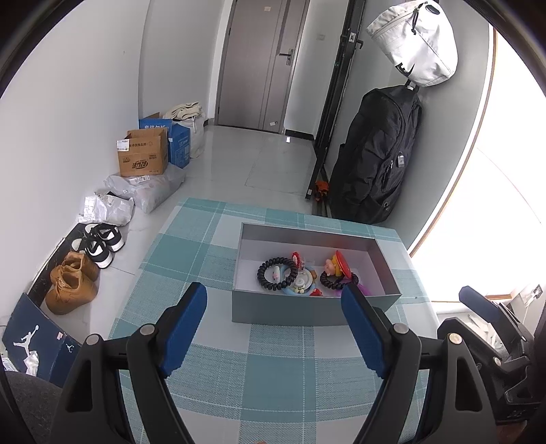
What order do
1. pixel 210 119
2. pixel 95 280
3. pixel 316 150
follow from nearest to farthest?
pixel 95 280 → pixel 316 150 → pixel 210 119

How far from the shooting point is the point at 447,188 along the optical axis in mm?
338

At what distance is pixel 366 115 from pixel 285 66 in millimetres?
1971

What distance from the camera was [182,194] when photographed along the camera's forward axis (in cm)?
108.8

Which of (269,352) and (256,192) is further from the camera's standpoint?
(256,192)

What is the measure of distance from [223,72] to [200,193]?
1765 mm

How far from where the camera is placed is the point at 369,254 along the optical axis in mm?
269

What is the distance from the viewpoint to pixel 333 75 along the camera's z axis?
1624mm

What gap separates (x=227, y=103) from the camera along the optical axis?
2.107m

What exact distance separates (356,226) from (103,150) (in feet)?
3.784

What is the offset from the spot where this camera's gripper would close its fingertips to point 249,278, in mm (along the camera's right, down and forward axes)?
(-28, 22, 126)

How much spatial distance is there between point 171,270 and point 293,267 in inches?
6.11

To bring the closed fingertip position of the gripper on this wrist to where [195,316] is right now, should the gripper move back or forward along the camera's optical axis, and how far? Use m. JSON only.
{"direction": "back", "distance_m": 0.041}

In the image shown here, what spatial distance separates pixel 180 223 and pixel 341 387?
0.312m

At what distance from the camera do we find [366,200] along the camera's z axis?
1.757ft

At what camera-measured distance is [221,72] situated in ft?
5.991

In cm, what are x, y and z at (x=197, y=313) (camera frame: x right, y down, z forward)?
(-3.7, 3.8, 9.2)

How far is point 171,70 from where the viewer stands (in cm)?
108.7

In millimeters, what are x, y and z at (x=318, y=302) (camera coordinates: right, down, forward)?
(42, 63, 182)

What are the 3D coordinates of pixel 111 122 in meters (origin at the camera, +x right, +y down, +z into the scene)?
(-0.831, -0.571, 0.730)

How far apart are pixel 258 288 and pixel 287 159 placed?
1639mm

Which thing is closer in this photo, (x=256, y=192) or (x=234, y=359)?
(x=234, y=359)

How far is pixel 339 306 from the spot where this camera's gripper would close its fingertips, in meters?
0.093

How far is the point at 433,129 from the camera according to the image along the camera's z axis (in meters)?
0.362

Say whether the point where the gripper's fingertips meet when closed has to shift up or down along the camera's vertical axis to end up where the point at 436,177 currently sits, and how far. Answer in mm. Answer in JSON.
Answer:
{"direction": "up", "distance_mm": 165}

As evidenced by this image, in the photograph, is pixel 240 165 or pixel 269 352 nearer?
pixel 269 352

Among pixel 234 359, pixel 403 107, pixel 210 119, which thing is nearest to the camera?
pixel 234 359
